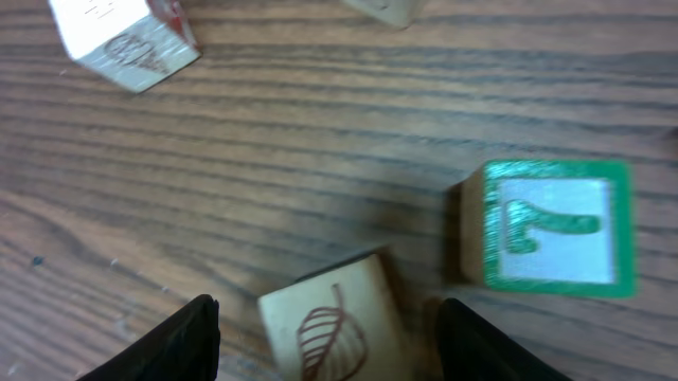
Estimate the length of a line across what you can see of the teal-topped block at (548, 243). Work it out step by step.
True size ≈ 2.8 cm
Edges: (548, 161), (548, 292)
Size in the image = 292 - 161 = 131 px
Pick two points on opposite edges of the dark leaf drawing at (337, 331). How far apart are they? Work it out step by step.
True size ≈ 1.5 cm
Edges: (298, 337), (361, 329)
Size in the image = sqrt((361 - 298)^2 + (337 - 329)^2) = 64 px
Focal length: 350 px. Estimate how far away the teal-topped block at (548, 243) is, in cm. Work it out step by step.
Distance = focal length * true size / size in the image = 350 * 2.8 / 131 = 7.5 cm
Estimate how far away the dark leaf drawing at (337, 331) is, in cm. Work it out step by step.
Distance = focal length * true size / size in the image = 350 * 1.5 / 64 = 8.2 cm
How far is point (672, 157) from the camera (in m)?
0.098
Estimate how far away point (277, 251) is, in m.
0.117
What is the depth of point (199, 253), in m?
0.123
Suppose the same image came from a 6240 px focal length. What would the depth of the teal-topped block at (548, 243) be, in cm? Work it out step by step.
Distance = focal length * true size / size in the image = 6240 * 2.8 / 131 = 133.4 cm
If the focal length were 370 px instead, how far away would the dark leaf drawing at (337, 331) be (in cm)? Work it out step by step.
Distance = focal length * true size / size in the image = 370 * 1.5 / 64 = 8.7 cm
